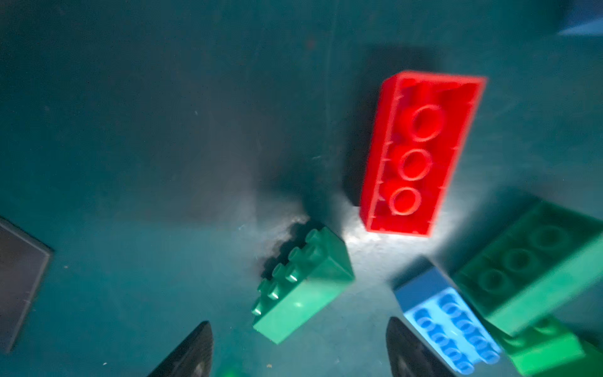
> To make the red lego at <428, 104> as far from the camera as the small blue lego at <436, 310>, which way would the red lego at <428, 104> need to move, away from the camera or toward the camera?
away from the camera
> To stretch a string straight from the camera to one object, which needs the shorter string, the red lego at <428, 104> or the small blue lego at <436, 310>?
the red lego
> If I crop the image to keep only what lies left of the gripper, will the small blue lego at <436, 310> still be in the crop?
no
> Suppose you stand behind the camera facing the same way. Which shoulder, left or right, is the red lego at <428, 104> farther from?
left
